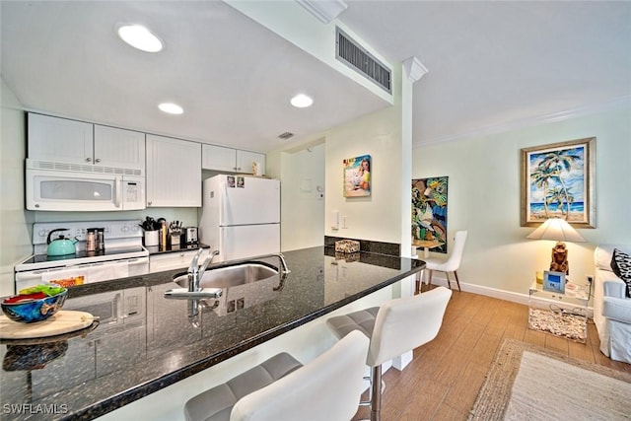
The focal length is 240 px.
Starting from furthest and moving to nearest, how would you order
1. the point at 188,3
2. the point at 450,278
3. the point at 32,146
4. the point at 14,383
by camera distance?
the point at 450,278 > the point at 32,146 > the point at 188,3 > the point at 14,383

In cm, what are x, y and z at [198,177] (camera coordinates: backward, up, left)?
(-292, 40, 143)

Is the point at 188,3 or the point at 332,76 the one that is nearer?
the point at 188,3

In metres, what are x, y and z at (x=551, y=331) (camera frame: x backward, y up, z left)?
(-2.35, -1.19, -2.32)

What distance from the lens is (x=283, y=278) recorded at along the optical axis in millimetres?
1243

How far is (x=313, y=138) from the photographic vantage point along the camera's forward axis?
2.63 meters

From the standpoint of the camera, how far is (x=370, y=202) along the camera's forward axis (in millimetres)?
2033

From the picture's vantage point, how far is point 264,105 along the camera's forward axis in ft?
6.30

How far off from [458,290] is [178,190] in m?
4.04

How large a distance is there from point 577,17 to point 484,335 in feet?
8.33

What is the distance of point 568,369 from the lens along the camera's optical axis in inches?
71.3

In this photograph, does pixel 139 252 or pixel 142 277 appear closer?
pixel 142 277

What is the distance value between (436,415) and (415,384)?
263 millimetres

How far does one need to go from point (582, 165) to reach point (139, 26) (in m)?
4.04

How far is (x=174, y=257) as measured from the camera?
8.50 feet

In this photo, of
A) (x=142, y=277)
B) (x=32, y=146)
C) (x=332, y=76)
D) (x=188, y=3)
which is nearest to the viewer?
(x=188, y=3)

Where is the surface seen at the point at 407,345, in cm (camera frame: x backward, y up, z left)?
(-100, -57, -39)

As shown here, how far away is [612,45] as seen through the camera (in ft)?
5.38

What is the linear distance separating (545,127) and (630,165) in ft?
2.67

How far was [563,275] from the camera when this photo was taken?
7.83ft

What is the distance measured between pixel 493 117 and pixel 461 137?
59 centimetres

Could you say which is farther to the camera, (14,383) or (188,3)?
(188,3)

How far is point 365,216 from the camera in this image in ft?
6.80
